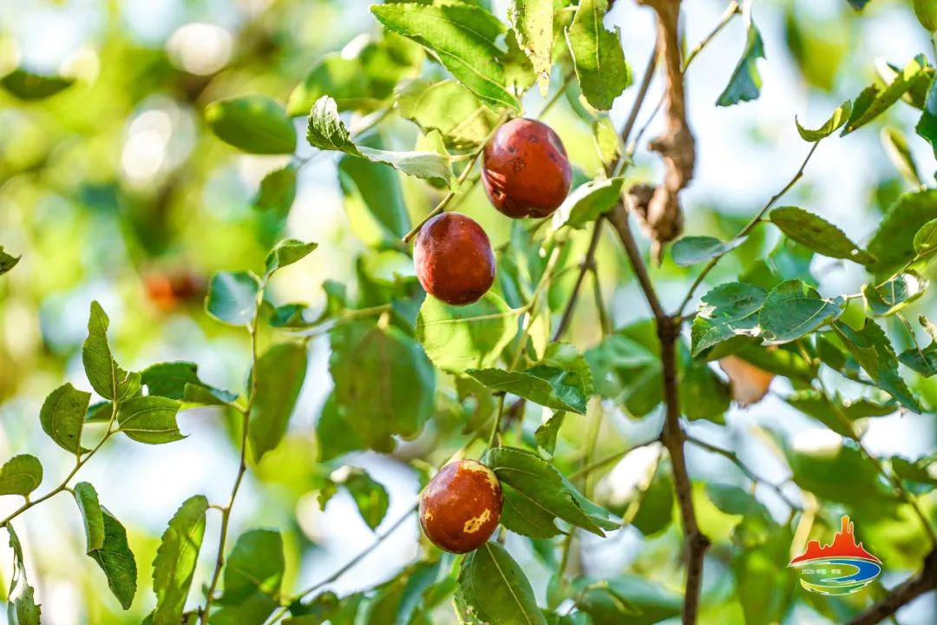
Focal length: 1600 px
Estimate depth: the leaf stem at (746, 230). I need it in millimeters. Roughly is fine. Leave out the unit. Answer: 494
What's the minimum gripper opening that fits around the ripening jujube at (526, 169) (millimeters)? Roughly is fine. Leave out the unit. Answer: 26
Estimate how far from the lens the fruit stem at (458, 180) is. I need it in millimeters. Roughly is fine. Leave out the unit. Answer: 465
